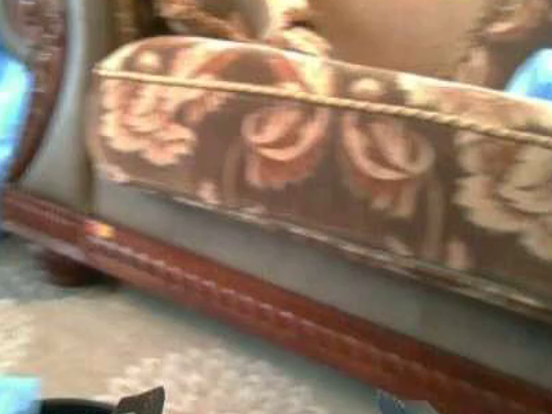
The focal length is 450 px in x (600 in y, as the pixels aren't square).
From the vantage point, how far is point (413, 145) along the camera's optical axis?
2.209 feet

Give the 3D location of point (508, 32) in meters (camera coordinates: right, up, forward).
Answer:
(0.578, 0.324, 1.187)

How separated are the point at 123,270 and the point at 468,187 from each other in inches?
26.09

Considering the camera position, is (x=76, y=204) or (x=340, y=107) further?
(x=76, y=204)

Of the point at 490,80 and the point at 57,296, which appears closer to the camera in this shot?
the point at 57,296

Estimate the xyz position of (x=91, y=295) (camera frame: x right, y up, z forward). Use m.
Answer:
(-0.437, -0.156, 1.020)

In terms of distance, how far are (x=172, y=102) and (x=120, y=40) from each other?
21.8 cm

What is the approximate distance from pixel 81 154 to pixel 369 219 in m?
0.598

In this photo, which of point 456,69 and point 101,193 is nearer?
point 101,193

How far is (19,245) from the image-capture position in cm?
114.9

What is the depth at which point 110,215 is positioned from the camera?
93.0 centimetres

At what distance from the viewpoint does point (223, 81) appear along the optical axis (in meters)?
0.759

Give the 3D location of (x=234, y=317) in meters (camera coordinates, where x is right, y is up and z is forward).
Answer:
(-0.082, -0.161, 0.861)

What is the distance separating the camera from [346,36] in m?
1.534

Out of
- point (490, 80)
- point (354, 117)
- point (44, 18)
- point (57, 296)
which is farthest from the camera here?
point (490, 80)

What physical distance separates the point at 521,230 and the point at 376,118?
22.9cm

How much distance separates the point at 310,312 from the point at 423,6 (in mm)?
1023

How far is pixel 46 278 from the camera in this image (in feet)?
3.389

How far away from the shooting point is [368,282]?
79.0 cm

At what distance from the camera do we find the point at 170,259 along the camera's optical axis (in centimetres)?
89.3

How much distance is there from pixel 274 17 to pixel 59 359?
76.8cm

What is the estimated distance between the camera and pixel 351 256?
712 mm

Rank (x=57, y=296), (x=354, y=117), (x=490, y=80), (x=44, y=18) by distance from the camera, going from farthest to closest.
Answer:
(x=490, y=80), (x=57, y=296), (x=44, y=18), (x=354, y=117)
